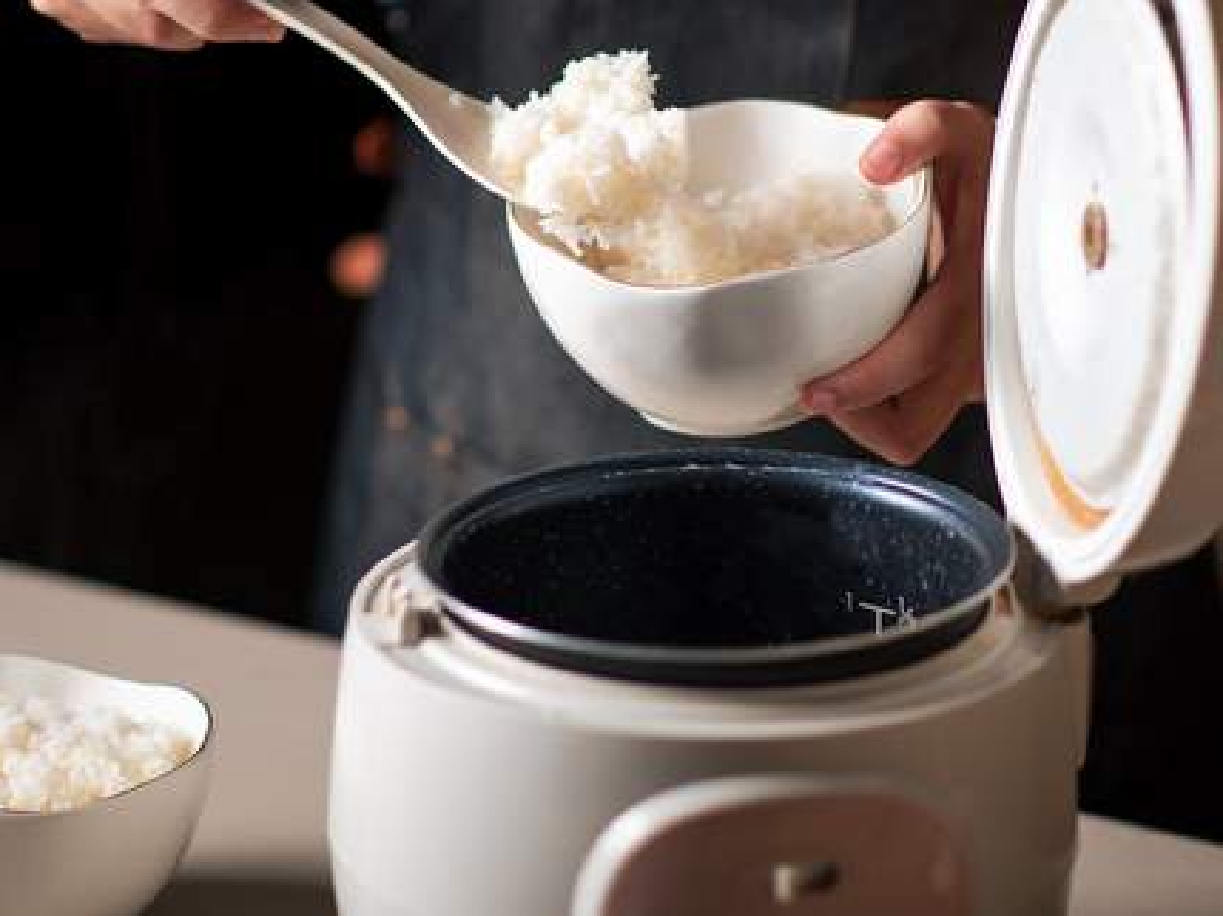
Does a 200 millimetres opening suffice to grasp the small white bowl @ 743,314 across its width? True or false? true
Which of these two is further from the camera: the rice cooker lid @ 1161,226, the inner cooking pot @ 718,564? inner cooking pot
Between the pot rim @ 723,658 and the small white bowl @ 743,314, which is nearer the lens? pot rim
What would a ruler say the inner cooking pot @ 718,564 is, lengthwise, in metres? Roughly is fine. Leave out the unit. 0.19
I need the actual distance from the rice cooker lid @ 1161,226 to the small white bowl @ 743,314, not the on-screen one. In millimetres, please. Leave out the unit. 235
